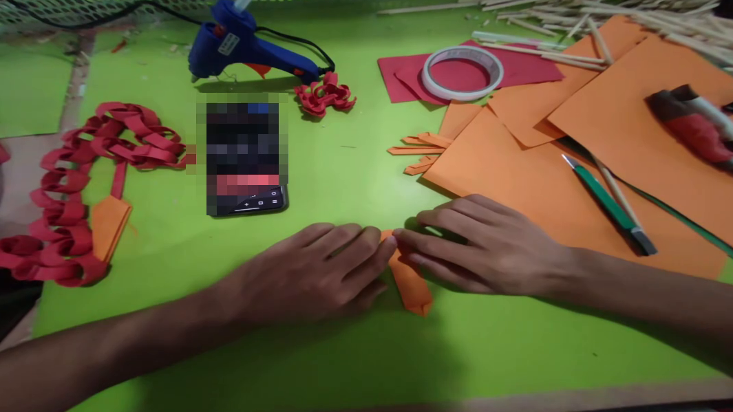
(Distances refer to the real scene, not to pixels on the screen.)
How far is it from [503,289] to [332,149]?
22.9 centimetres

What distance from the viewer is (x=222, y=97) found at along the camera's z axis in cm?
23.2

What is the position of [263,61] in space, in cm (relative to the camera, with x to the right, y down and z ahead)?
(-10.5, -19.6, 20.7)

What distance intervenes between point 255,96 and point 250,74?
0.043 metres

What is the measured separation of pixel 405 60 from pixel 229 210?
312 mm

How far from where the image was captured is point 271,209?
215mm

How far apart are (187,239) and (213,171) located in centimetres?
13.8

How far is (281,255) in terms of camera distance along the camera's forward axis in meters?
0.156

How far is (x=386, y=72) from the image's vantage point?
0.253 meters

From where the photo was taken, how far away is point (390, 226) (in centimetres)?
22.4

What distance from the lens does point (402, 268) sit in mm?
214

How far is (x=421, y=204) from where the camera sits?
9.05 inches

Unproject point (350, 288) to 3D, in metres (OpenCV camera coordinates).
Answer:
(-0.012, 0.080, 0.163)

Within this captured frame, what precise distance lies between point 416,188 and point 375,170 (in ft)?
0.169

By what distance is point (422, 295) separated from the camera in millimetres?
208

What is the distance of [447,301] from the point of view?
0.698 feet

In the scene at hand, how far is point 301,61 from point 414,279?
320 millimetres

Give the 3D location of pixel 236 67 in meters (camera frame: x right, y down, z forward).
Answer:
(-0.157, -0.222, 0.245)
